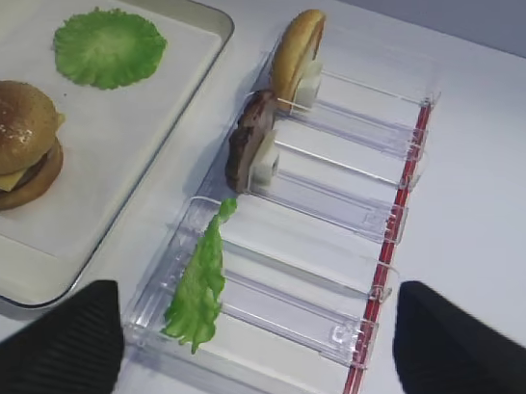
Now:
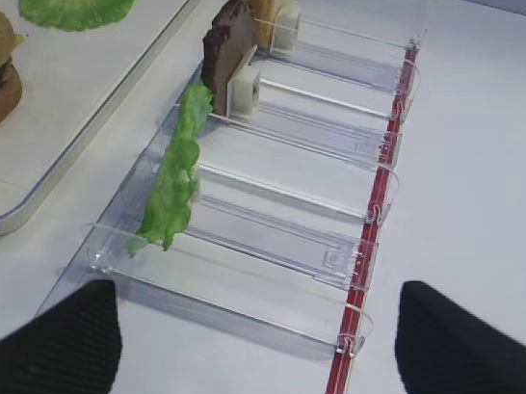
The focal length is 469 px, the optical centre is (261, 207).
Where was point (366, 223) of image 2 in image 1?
[370, 300]
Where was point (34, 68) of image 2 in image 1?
[73, 132]
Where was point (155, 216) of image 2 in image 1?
[184, 309]
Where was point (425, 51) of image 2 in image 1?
[438, 108]
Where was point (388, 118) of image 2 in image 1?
[397, 187]
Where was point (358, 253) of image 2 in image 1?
[360, 332]
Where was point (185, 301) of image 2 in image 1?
[208, 374]
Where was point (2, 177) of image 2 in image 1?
[50, 249]
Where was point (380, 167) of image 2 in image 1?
[385, 240]
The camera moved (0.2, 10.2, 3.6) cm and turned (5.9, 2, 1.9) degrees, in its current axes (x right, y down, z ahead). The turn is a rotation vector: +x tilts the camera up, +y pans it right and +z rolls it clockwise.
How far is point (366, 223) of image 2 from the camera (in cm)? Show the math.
Match in image 1: (370, 300)
Lens distortion: small
Corrected for the turn = (370, 300) rotated by (-5.9, -2, -1.9) degrees = (359, 347)
Shift in y = 347 - 223 = 124 px
Pixels from centre = 347 - 207 = 140 px
Depth = (focal length × move down - pixels from centre × move ahead) / shift = (469 × 10.2 - 140 × 3.6) / 124 = (4783.8 - 504) / 124 = 4279.8 / 124 = 34.5 cm
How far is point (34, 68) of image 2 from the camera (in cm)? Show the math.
Match in image 1: (73, 132)
Lens distortion: small
Corrected for the turn = (73, 132) rotated by (-5.9, -2, -1.9) degrees = (54, 187)
Shift in y = 187 - 68 = 119 px
Pixels from centre = 187 - 207 = -20 px
Depth = (focal length × move down - pixels from centre × move ahead) / shift = (469 × 10.2 - (-20) × 3.6) / 119 = (4783.8 - (-72)) / 119 = 4855.8 / 119 = 40.8 cm
